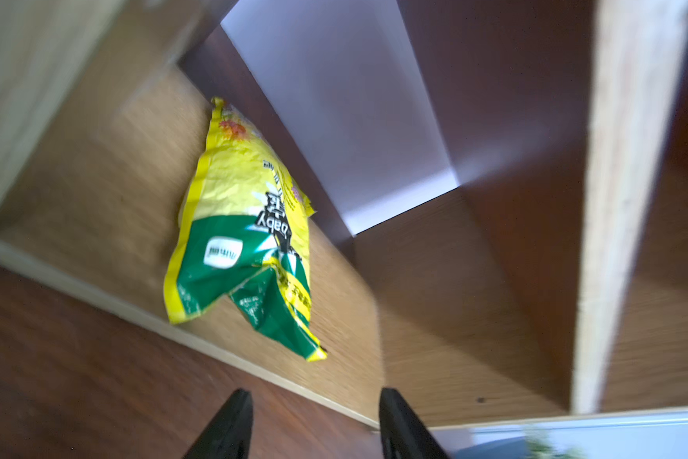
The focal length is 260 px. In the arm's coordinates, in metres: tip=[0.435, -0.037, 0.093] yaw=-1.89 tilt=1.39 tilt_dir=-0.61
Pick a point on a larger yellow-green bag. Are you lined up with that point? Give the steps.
Larger yellow-green bag: at (239, 257)
Spot straight below the gripper: (176, 415)
Gap right in the image ≈ -0.027 m (as if seen from straight overhead; perspective puts the point's pixel right of the landing spot)
Gap up in the image ≈ 0.047 m
Image right, in the arm's axes = (cos(yaw), sin(yaw)) = (cos(-1.89), sin(-1.89)) = (-0.314, -0.949)
Image up, in the arm's axes = (-sin(yaw), cos(yaw)) = (0.949, -0.314)
Move = gap right × image right + gap up × image up = -0.027 × (-0.314, -0.949) + 0.047 × (0.949, -0.314) = (0.053, 0.011) m
Target = tip + move = (0.435, -0.037) + (0.053, 0.011) = (0.488, -0.026) m
Length of the move = √(0.053² + 0.011²) = 0.054 m
Lined up (within 0.02 m)? 0.054 ≥ 0.02, so no
